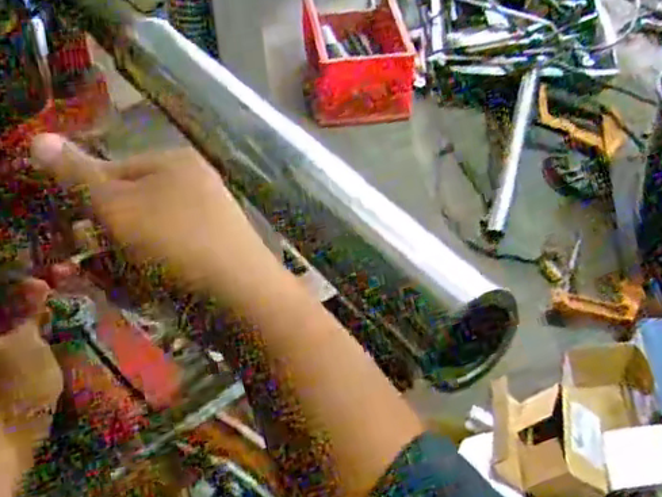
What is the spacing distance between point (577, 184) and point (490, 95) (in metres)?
0.21

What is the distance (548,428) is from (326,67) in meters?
0.59

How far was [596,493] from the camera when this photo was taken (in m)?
0.69

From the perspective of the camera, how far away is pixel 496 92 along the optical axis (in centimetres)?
113.6

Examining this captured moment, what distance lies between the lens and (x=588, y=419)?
71.1 centimetres

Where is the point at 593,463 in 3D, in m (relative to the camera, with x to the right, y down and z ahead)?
(0.239, 0.194, 0.694)

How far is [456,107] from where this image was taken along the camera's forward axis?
1156 mm

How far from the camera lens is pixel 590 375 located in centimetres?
83.4

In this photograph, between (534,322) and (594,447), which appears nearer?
(594,447)

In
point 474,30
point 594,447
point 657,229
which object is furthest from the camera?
point 474,30

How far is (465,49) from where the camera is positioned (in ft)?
3.88

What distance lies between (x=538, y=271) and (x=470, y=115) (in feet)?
0.96

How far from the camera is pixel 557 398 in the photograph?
731 mm

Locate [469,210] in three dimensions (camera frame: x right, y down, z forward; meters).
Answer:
(0.184, -0.051, 1.005)

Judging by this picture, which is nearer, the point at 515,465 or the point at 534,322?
the point at 515,465

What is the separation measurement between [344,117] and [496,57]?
0.27 m

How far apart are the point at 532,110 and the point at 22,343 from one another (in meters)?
0.73

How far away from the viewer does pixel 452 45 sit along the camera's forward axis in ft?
3.93

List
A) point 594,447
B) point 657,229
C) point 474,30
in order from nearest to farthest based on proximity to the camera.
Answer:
1. point 594,447
2. point 657,229
3. point 474,30

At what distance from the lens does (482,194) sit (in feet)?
3.34

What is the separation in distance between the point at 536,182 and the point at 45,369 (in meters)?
0.66

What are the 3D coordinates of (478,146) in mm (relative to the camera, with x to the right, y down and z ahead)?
(214, -147, 1088)
